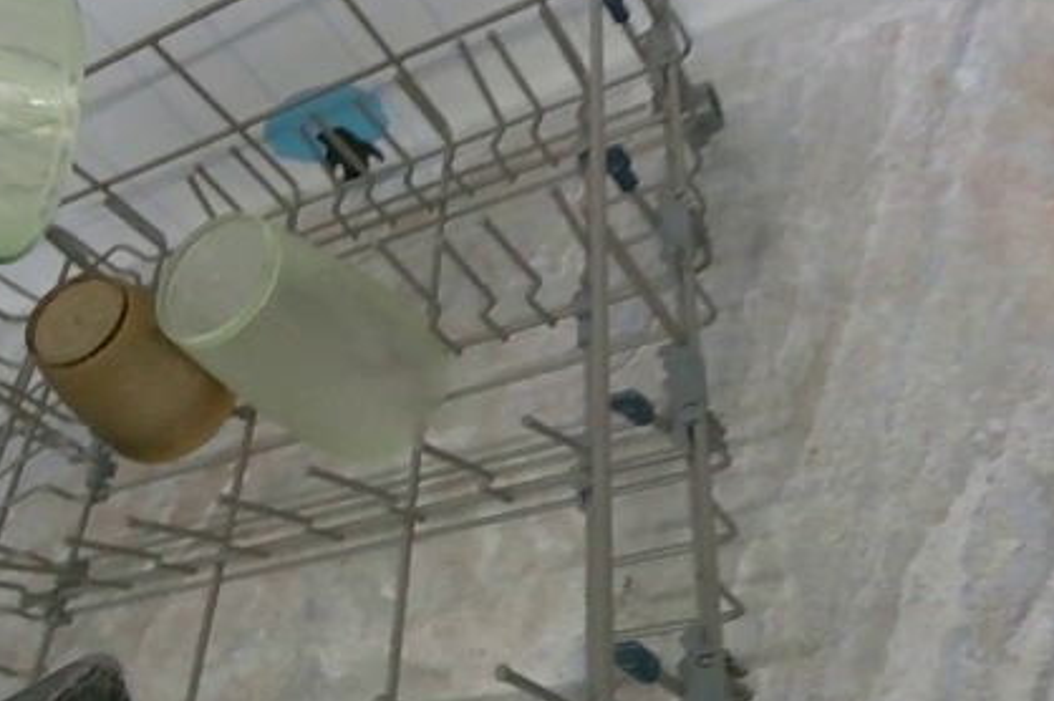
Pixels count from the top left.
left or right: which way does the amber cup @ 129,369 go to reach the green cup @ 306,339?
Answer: Right
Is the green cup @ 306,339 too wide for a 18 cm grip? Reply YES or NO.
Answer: NO
